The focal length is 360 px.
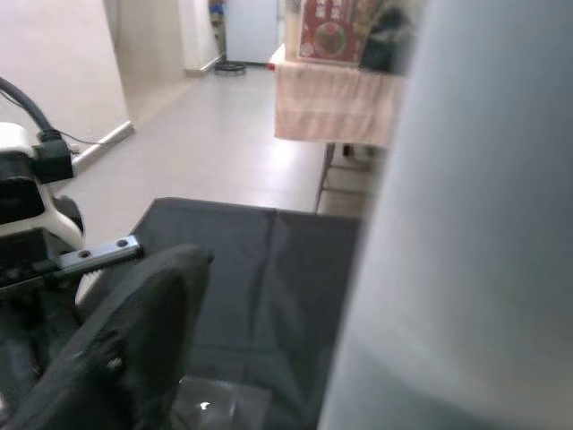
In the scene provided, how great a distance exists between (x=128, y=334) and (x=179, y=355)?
1.6 centimetres

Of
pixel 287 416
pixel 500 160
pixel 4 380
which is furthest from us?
pixel 287 416

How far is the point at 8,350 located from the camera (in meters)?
0.143

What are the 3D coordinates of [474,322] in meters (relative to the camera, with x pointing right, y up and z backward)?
(0.033, -0.020, -0.064)

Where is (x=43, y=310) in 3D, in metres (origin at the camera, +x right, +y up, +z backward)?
(-0.109, -0.045, -0.161)

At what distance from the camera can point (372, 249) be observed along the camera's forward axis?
0.223 ft

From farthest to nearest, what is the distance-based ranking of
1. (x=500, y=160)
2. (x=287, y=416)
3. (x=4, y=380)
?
(x=287, y=416) → (x=4, y=380) → (x=500, y=160)

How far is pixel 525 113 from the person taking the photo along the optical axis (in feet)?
0.165

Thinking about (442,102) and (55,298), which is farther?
(55,298)

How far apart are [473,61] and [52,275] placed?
18.2 cm

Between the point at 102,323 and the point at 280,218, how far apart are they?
1.301 feet

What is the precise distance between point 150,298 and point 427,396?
0.056 m

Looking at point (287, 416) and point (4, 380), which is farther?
point (287, 416)

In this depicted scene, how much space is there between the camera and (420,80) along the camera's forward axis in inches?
2.35

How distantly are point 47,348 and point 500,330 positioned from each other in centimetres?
16.5

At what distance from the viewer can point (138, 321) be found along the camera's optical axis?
0.067m

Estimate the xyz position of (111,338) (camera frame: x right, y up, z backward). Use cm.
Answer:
(-3.0, -2.2, -6.2)

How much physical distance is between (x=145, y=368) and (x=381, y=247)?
4.9 centimetres

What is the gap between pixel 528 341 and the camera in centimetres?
6.3

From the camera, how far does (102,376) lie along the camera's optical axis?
6.0 centimetres

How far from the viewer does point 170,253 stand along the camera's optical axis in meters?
0.084

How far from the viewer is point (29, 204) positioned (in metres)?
0.161

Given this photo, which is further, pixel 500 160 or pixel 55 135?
pixel 55 135
